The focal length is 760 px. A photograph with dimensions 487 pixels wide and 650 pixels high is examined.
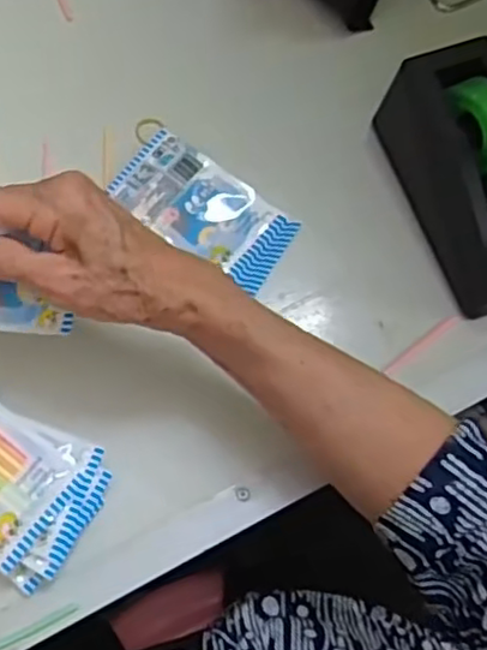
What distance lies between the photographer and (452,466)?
376mm

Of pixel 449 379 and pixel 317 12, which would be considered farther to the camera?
pixel 317 12

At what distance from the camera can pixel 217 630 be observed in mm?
497

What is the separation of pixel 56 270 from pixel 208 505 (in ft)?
0.560

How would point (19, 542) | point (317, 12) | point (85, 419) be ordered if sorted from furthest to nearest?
point (317, 12) > point (85, 419) > point (19, 542)

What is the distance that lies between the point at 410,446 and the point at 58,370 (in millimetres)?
210

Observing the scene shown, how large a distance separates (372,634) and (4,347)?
0.996 feet

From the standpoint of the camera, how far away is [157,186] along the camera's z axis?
0.481 metres

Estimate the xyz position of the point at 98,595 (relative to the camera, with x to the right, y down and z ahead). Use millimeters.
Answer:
(-80, 149, 409)

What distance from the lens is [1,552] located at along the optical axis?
0.385m

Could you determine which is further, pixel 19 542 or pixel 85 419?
pixel 85 419

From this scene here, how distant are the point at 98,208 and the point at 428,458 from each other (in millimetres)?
196

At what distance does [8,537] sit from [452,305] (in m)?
0.302

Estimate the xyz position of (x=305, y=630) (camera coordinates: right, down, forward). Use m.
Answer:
(0.038, 0.196, 0.495)

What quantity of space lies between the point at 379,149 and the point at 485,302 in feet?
0.422

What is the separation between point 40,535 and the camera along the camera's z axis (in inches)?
15.51

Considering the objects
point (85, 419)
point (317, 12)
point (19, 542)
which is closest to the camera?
point (19, 542)

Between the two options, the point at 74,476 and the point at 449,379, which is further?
the point at 449,379

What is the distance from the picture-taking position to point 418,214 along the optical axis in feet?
1.651

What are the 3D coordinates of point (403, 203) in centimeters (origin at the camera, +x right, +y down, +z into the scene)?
(10.3, -7.9, 51.5)

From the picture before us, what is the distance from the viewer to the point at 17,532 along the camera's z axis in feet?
1.275

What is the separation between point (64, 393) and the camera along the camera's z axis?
0.454m

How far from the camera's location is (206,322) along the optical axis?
14.51 inches
